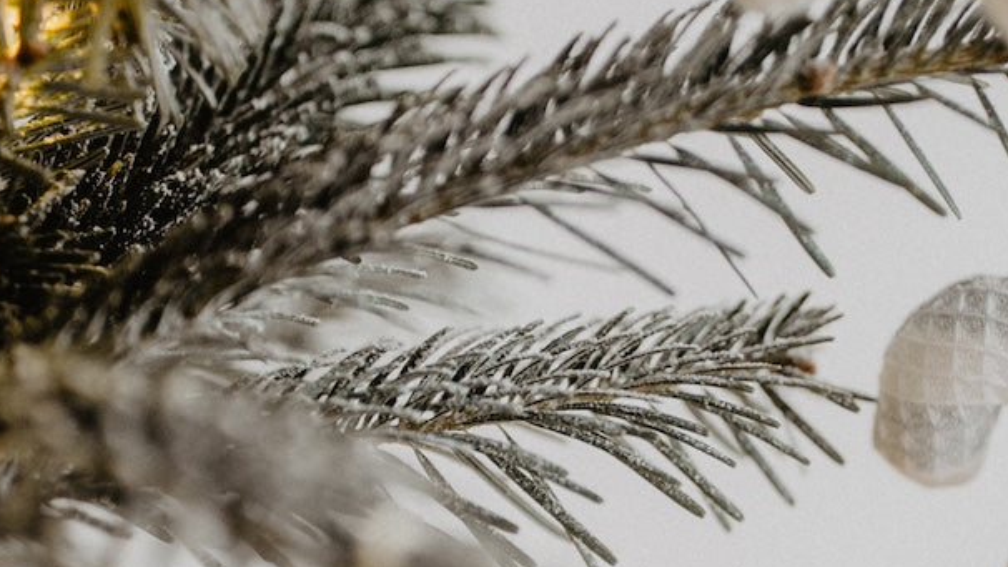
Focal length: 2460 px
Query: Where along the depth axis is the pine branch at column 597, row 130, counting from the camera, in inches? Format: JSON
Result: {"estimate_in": 15.2}
